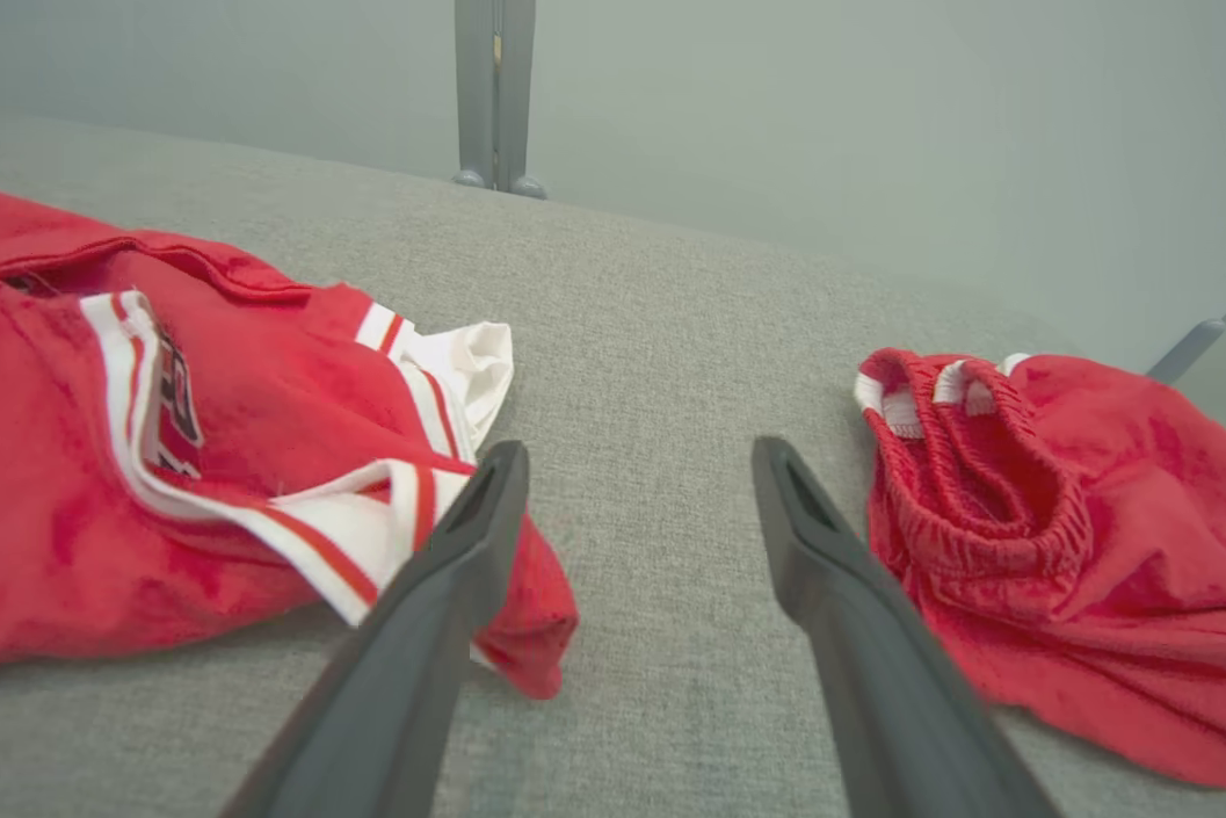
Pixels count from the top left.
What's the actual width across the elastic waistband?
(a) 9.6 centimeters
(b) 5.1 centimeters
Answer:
b
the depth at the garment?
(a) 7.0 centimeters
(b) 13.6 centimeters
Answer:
b
